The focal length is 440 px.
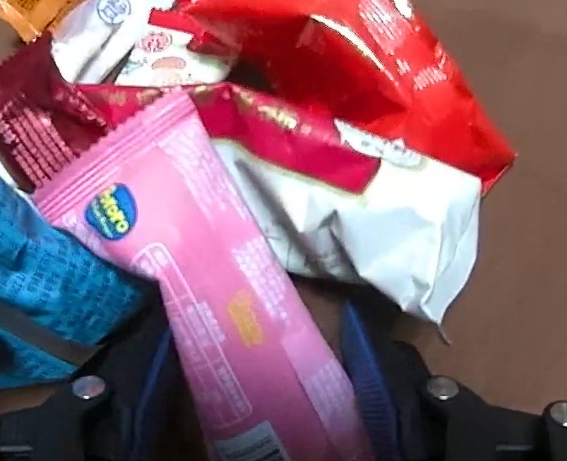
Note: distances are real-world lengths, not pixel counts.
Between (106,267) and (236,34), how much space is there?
7.9cm

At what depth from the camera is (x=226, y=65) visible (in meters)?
0.151

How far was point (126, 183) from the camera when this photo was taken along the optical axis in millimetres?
98

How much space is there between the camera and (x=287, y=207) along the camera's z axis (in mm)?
102

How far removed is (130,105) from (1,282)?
0.058m

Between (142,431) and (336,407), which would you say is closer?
(142,431)

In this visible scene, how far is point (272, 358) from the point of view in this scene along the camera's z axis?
3.77 inches

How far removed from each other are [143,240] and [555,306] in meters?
0.129

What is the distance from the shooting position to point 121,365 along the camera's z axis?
8.4 cm

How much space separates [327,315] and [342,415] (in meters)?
0.037

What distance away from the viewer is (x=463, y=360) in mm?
120

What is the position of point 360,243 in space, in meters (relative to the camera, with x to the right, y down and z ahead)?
(0.017, 0.003, 0.094)

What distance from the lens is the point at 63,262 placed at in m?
0.092

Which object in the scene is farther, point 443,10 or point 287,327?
point 443,10

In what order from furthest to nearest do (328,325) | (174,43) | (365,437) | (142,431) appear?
(174,43) → (328,325) → (365,437) → (142,431)

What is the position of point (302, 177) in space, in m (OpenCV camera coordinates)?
(0.004, -0.012, 0.100)

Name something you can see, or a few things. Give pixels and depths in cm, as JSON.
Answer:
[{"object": "dark red packet", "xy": [33, 125], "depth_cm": 10.1}, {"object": "pink packet", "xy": [231, 273], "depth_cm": 9.8}, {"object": "white bag", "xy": [373, 229], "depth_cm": 9.3}, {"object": "large red bag", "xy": [349, 38], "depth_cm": 10.8}]

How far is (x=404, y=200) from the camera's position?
93 mm
